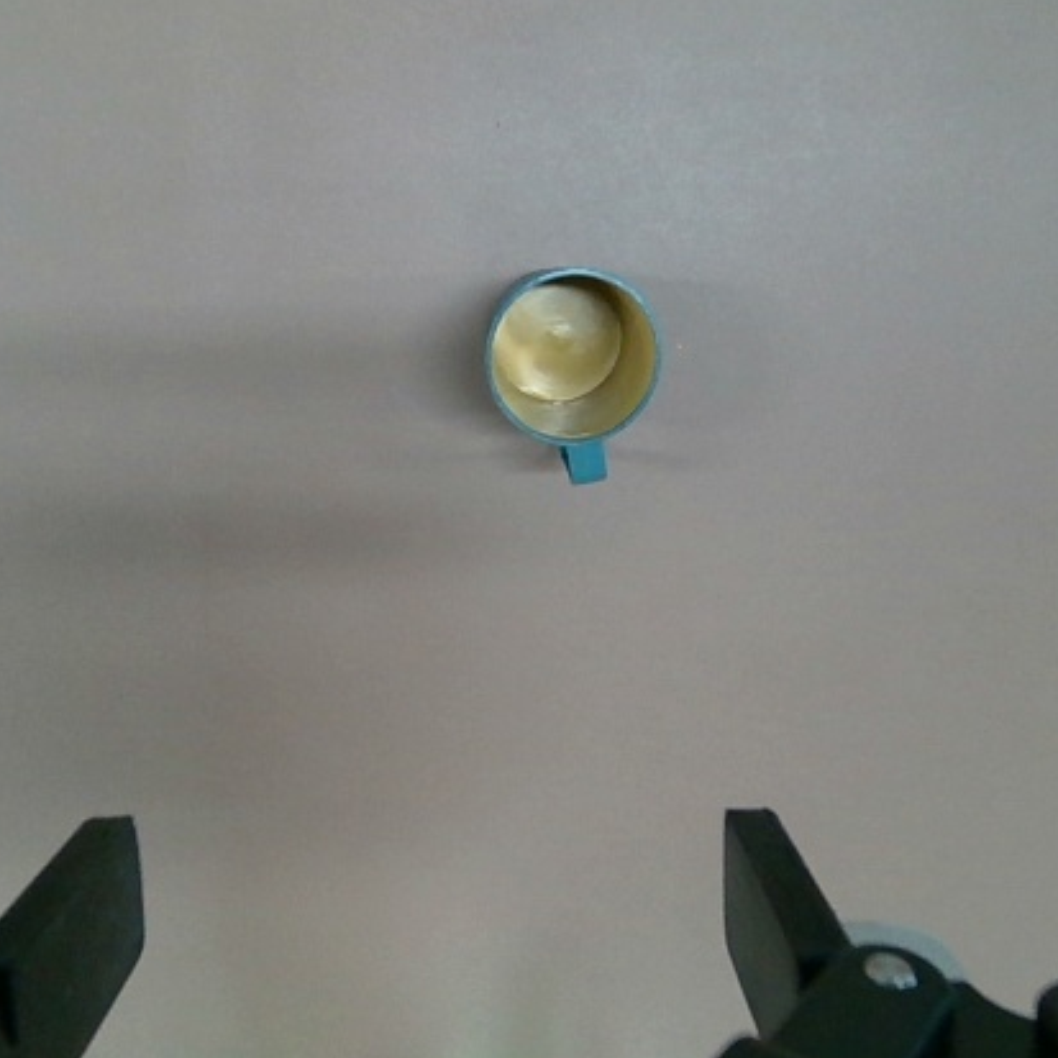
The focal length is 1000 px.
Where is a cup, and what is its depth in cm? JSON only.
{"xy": [575, 357], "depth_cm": 55.5}
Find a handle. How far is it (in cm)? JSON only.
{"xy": [585, 459], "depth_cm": 50.1}
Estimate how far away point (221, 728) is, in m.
0.602
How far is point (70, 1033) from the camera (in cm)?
12.3
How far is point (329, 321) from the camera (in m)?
0.548
